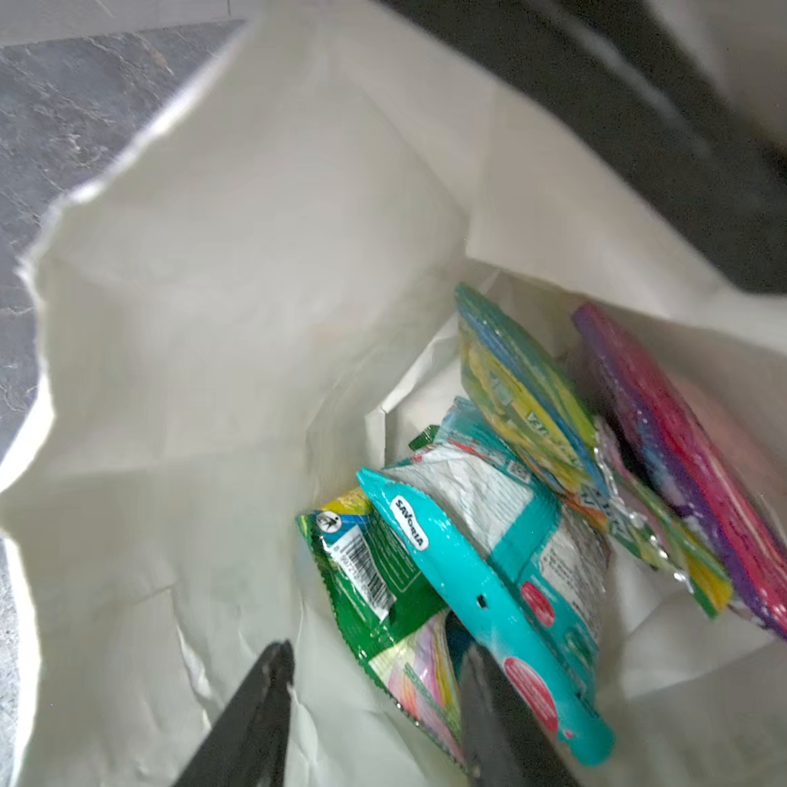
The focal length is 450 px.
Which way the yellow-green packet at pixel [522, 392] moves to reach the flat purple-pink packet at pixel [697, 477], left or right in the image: right.
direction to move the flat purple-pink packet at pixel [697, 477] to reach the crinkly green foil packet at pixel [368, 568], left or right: left
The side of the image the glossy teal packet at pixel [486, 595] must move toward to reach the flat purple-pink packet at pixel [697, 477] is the right.
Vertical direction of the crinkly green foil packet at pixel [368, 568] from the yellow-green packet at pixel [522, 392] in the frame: down
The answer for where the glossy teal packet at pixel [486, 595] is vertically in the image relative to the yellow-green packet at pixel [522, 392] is down.
